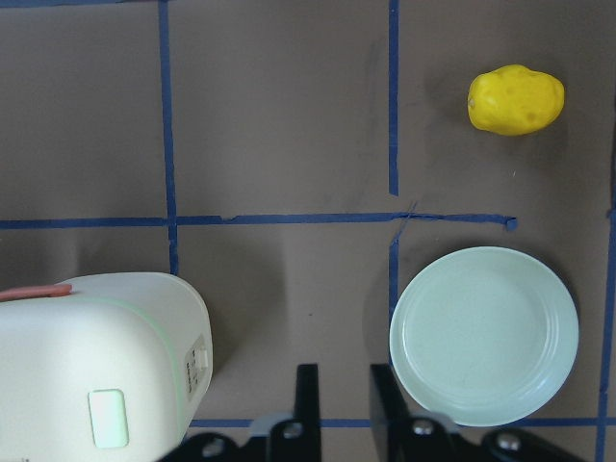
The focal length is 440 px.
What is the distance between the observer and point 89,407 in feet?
1.053

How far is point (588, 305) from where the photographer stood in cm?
48.6

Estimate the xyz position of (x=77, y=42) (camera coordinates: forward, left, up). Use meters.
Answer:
(0.472, 0.252, 0.198)

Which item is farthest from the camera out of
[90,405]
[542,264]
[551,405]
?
[551,405]

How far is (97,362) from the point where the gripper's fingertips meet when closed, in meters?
0.232

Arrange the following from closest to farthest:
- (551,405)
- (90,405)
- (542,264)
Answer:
(90,405), (542,264), (551,405)

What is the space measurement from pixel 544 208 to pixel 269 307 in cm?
31.7

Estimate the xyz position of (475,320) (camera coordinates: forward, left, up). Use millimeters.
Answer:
(484, -176, -100)

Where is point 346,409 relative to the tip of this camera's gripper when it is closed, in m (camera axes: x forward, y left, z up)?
(0.349, -0.026, -0.148)

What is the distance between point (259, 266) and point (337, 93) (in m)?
0.204

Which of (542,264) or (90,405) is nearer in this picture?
(90,405)

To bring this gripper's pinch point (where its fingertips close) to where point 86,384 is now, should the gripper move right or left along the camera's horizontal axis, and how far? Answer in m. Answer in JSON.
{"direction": "left", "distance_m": 0.175}

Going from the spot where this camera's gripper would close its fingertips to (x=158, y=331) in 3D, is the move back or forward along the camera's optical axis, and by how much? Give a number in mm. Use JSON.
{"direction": "forward", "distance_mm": 185}

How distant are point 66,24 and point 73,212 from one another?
0.200m

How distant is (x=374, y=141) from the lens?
0.474 metres

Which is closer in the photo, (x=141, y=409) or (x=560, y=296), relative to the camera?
(x=141, y=409)

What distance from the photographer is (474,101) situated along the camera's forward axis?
43.1 cm

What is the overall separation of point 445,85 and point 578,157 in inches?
6.35

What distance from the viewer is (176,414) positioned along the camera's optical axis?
0.345 metres

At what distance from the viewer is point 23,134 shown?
0.485 m

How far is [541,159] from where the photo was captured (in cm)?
47.0

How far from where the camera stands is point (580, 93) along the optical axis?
18.17 inches

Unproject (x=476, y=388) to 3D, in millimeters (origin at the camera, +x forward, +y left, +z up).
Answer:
(492, -181, -178)

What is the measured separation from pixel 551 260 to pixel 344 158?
0.251 m

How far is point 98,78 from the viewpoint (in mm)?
476

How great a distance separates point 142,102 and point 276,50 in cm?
15.4
